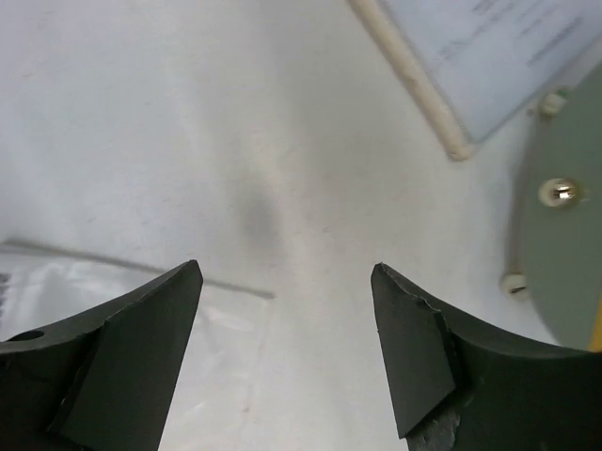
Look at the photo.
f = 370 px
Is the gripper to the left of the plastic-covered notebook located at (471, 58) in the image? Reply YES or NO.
YES.
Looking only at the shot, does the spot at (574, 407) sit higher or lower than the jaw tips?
In the shot, the spot at (574, 407) appears lower than the jaw tips.
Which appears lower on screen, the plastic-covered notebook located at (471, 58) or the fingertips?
The fingertips are lower in the photo.
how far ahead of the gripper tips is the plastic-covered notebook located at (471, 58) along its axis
Roughly 8 inches ahead of the tips.
